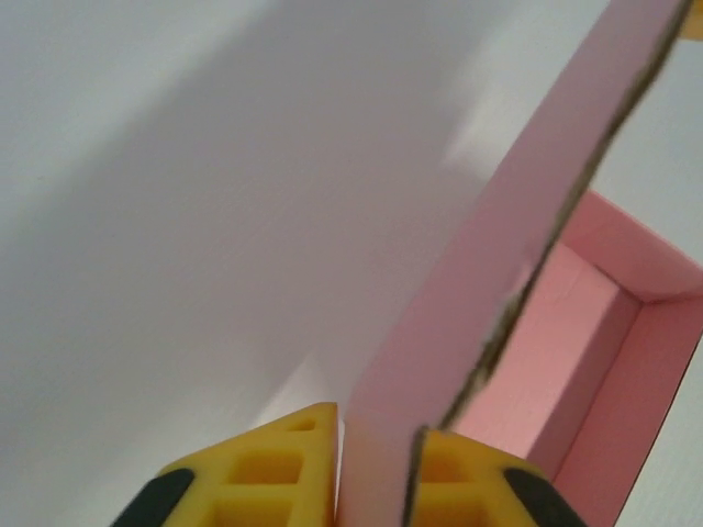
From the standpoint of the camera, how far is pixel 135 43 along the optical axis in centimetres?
23.1

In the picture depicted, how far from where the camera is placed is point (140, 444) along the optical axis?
184 mm

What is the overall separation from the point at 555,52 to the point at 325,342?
0.793 feet

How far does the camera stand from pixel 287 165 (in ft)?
0.75

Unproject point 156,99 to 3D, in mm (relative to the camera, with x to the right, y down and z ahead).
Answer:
(-100, -86, 225)

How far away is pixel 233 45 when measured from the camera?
241 mm

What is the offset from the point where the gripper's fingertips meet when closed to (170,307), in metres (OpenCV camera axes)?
(-0.084, -0.014, 0.107)

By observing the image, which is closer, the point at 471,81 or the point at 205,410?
the point at 205,410

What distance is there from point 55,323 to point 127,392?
0.04 m

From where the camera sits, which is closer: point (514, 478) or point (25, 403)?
point (514, 478)

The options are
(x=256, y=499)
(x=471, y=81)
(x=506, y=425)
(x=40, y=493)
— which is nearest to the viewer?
(x=256, y=499)

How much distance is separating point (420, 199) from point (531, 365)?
105mm

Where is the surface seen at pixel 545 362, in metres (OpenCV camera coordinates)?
(0.103, 0.052, 0.223)

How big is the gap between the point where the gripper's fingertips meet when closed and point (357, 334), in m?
0.12

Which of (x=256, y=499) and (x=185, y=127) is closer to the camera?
(x=256, y=499)

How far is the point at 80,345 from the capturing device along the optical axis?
0.19m

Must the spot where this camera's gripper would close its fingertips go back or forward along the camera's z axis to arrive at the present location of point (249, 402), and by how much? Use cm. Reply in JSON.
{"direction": "forward", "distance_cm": 10.3}

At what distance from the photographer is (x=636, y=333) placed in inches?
9.07

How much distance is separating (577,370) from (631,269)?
0.06 metres

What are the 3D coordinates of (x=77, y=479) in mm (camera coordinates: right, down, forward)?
(-112, 89, 177)

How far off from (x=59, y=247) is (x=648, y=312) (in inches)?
11.90

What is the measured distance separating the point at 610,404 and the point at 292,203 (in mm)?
190

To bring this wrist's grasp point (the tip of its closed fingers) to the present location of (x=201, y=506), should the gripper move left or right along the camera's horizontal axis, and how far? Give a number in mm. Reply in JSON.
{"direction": "left", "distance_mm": 21}

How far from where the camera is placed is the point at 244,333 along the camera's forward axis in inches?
7.99

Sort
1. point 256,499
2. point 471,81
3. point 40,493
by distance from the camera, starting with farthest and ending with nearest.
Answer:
1. point 471,81
2. point 40,493
3. point 256,499

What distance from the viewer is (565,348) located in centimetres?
22.7

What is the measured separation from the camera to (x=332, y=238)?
22.2 centimetres
